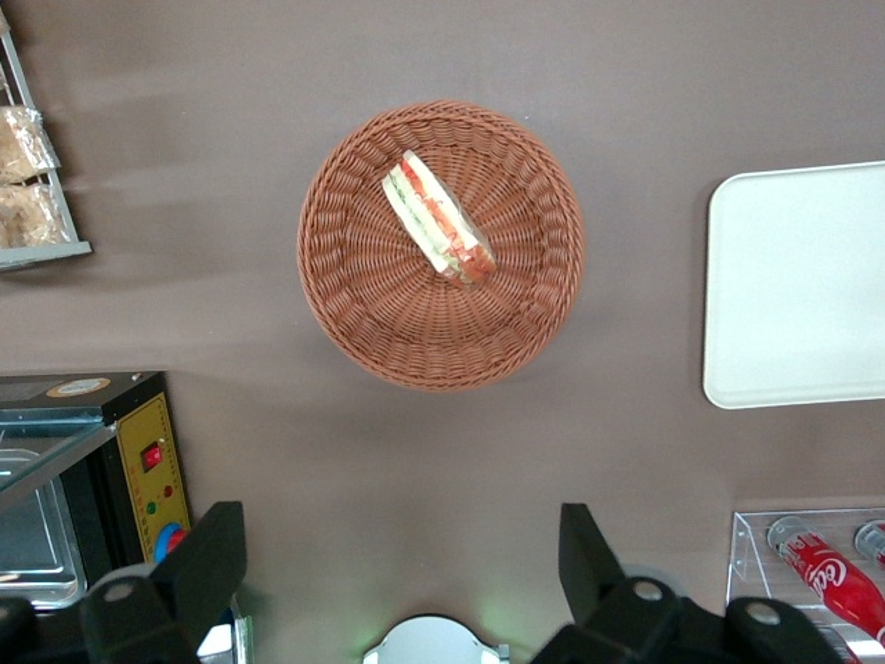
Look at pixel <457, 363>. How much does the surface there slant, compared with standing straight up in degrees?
41 deg
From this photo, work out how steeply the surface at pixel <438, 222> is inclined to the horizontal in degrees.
43 deg
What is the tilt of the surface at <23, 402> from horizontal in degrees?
87 deg
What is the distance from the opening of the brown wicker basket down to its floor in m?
0.045 m
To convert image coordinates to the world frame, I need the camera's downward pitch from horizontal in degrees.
76 deg
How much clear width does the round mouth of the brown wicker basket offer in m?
0.274 m
